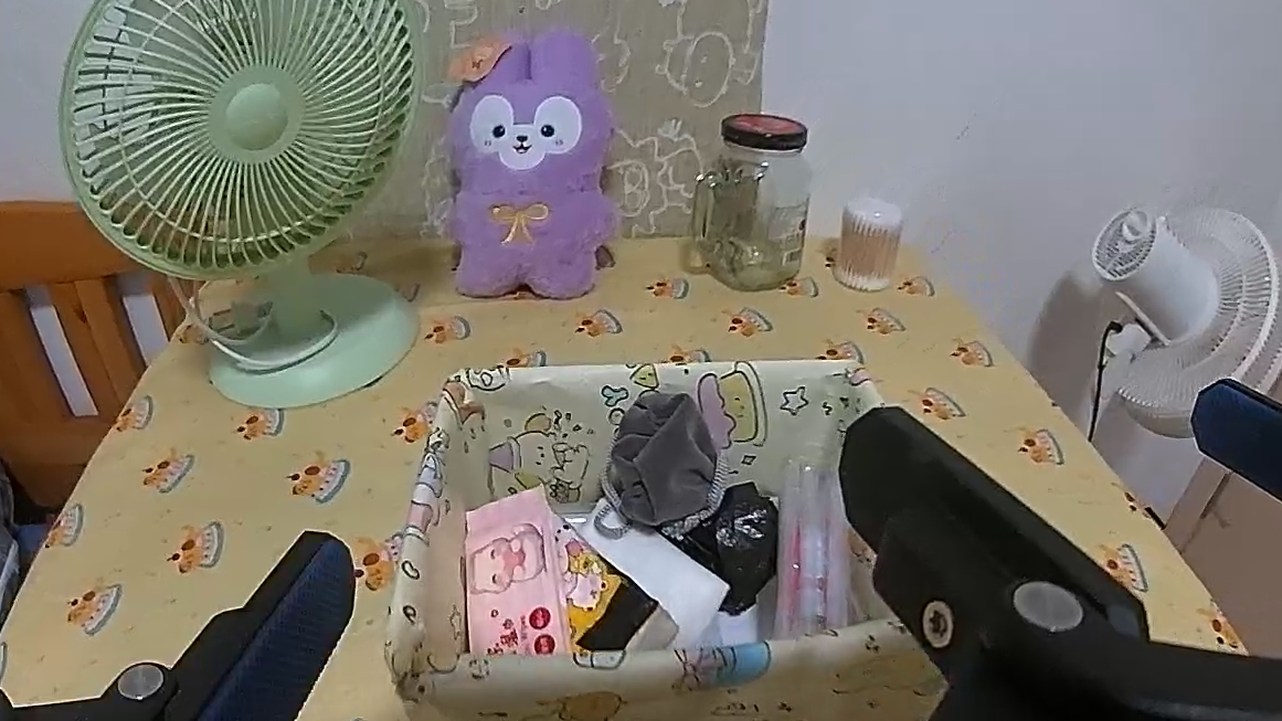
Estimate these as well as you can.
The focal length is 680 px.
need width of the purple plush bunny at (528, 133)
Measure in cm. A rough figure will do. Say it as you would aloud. thirteen centimetres
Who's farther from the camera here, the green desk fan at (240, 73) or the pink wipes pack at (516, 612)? the green desk fan
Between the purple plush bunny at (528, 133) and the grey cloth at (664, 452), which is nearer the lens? the grey cloth
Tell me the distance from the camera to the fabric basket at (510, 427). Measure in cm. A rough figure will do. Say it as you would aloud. thirty-one centimetres
